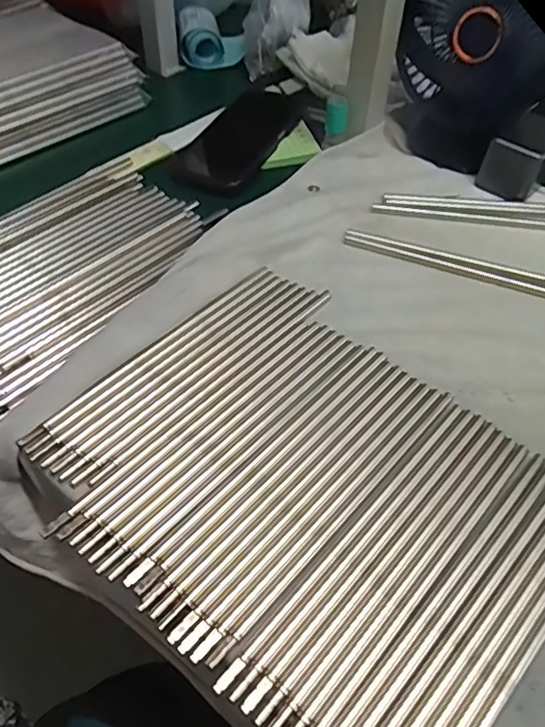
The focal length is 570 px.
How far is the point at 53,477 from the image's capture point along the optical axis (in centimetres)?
34.6

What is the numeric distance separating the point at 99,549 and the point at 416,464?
20.0cm

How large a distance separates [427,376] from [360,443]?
82 mm

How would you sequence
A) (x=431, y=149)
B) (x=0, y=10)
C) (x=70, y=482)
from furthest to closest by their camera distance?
(x=0, y=10), (x=431, y=149), (x=70, y=482)

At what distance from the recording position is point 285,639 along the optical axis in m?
0.28

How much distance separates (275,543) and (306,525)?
2.2cm

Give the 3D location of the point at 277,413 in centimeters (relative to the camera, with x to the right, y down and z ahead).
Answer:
(0.3, 3.5, 38.2)

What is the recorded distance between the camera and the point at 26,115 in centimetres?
58.2

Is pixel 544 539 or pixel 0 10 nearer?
pixel 544 539

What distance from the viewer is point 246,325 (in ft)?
1.41

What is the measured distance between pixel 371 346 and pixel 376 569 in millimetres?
173

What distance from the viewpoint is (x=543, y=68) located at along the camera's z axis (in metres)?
0.52

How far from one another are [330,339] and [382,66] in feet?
0.95

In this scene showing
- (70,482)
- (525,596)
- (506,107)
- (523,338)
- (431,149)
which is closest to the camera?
(525,596)

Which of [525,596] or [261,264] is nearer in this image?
[525,596]

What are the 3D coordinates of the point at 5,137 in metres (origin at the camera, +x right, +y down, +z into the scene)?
(-0.268, -0.225, 0.580)

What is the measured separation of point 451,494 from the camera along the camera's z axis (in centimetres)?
34.6

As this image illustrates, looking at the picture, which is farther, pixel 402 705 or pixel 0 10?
pixel 0 10

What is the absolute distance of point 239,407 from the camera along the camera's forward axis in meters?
0.38

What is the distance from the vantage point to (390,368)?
0.41 meters

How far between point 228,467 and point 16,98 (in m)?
0.45

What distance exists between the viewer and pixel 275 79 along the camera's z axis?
0.74m

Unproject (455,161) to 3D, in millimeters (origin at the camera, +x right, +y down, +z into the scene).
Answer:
(187, -205, 597)
